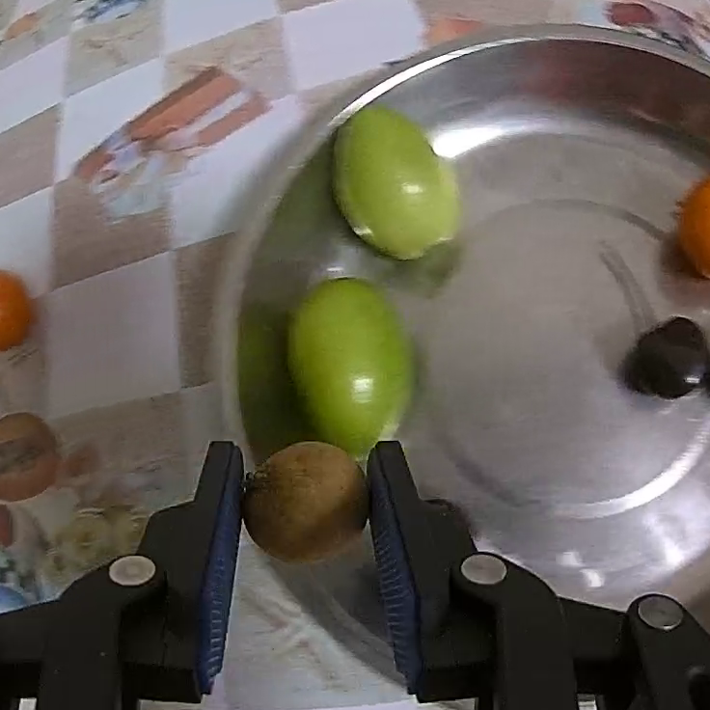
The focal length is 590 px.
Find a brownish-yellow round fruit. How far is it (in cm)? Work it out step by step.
Pixel: (303, 505)
Edges: (279, 451), (331, 554)
Apparent span = √((331 − 279)² + (554 − 451)²) = 115 px
Actual span ≈ 2.3 cm
Depth = focal length × actual span ÷ apparent span = 590 × 2.3 ÷ 115 = 11.8 cm
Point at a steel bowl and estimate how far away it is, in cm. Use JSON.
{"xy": [577, 139], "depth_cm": 20.8}
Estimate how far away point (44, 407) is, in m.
0.239
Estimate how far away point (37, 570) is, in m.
0.211
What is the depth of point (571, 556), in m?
0.162
